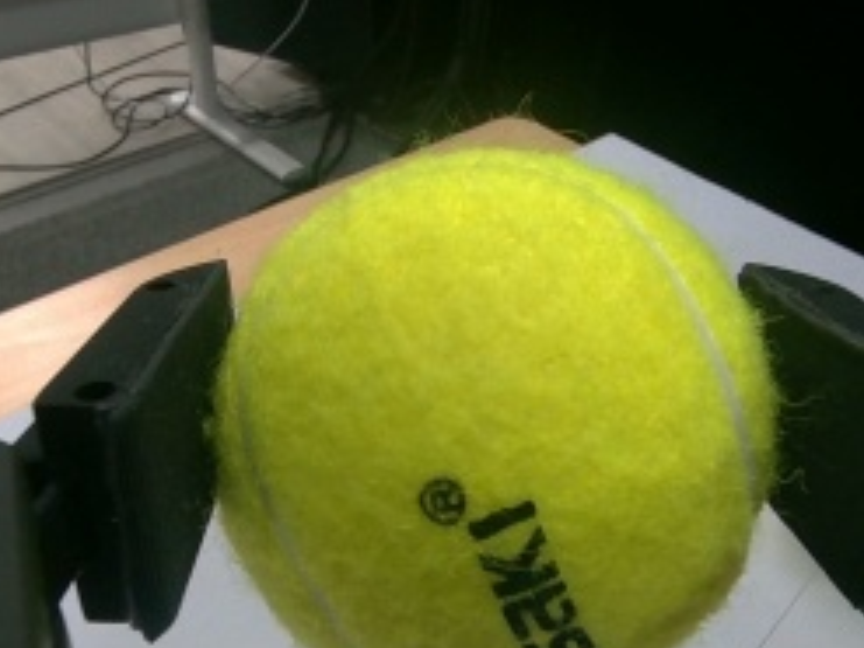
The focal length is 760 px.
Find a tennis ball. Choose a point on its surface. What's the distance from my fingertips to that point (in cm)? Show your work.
Where the fingertips would meet: pixel (466, 348), depth ≈ 10.8 cm
Tennis ball: pixel (491, 425), depth ≈ 7.7 cm
Forward = object depth - fingertip depth = 7.7 - 10.8 = -3.1 cm
Right of the fingertips ≈ 0.1 cm
Down from the fingertips ≈ 0.9 cm
Straight-line distance = √(forward² + right² + down²) = √((-3.1)² + 0.1² + 0.9²) = 3.2 cm
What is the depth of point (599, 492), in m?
0.078
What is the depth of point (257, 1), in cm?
182.8
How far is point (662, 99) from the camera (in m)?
1.275
